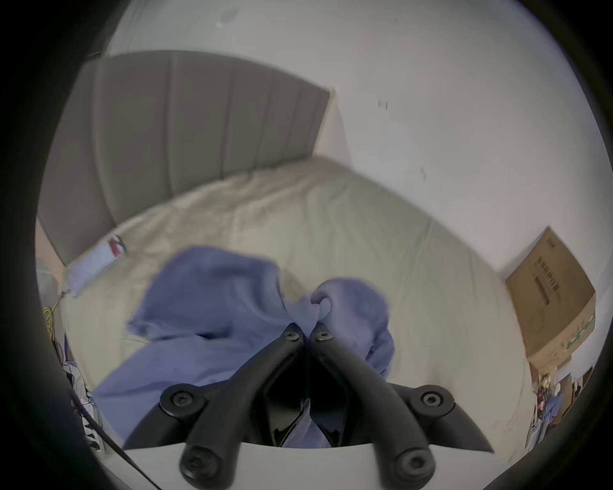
For this image, determine the depth of pixel <395, 367>.
=> The camera sees pixel <395, 367> at a depth of 22.6 cm.
For this image, determine the depth of pixel <420, 332>.
=> The camera sees pixel <420, 332> at a depth of 28.5 cm.
For this image, determine the depth of pixel <224, 322>.
=> The camera sees pixel <224, 322> at a depth of 19.8 cm.
For this image, determine the depth of pixel <328, 249>.
=> The camera sees pixel <328, 249> at a depth of 37.7 cm.
For this image, determine the depth of pixel <217, 124>.
=> The camera sees pixel <217, 124> at a depth of 34.4 cm.
For this image, determine the depth of pixel <393, 315>.
=> The camera sees pixel <393, 315> at a depth of 30.1 cm.
